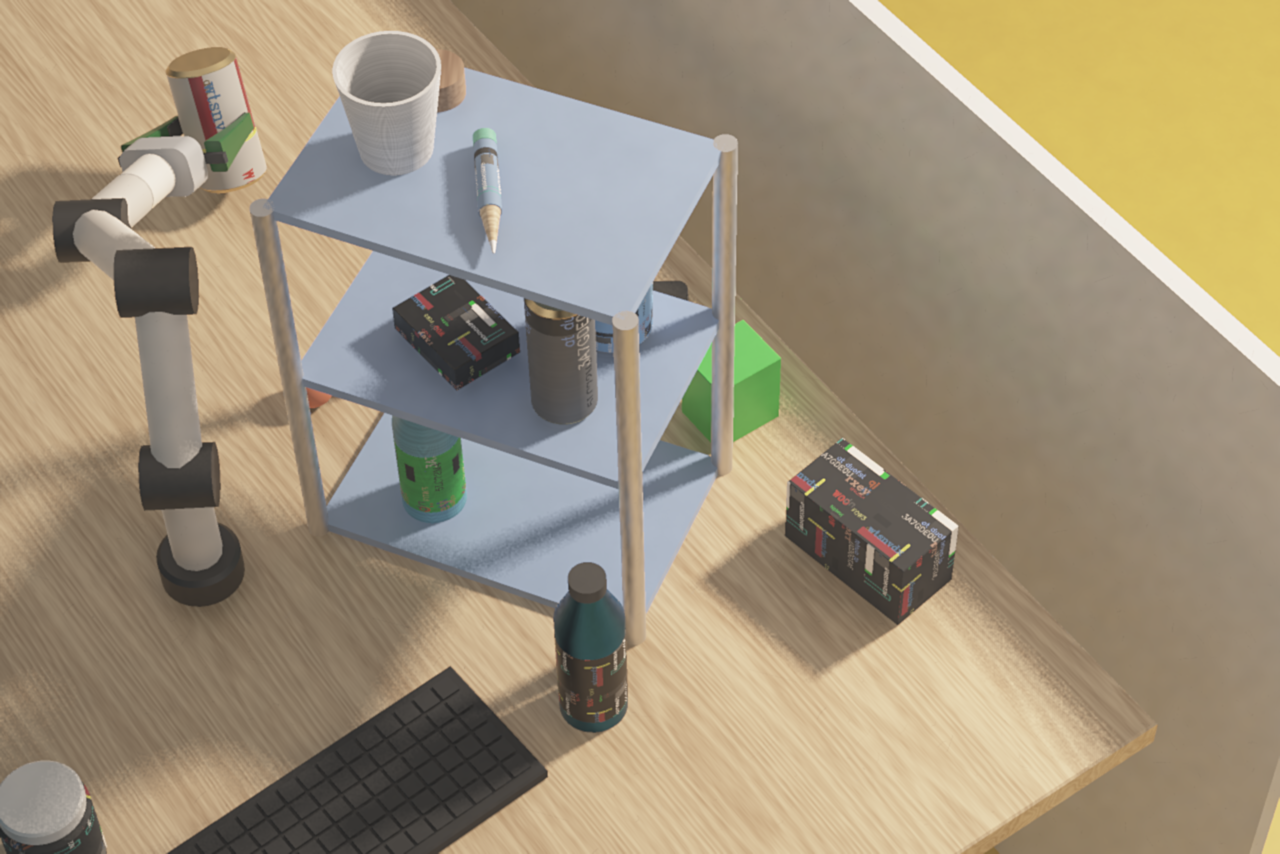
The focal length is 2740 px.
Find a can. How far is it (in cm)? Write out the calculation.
Pixel: (561, 363)
Endpoints: (528, 362), (595, 357)
Size in pixels = √((595 - 528)² + (362 - 357)²) = 67 px
Physical size ≈ 5.1 cm
Distance from the camera = focal length × physical size / size in pixels = 2740 × 5.1 / 67 = 208.6 cm
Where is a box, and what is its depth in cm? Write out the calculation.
Pixel: (870, 531)
Endpoints: (798, 473), (942, 587)
Size in pixels = √((942 - 798)² + (587 - 473)²) = 184 px
Physical size ≈ 15.3 cm
Distance from the camera = focal length × physical size / size in pixels = 2740 × 15.3 / 184 = 227.8 cm
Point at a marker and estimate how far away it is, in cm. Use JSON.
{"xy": [487, 182], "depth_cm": 202.5}
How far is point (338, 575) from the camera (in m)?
2.314
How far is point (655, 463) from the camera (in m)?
2.372
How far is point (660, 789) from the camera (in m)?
2.177
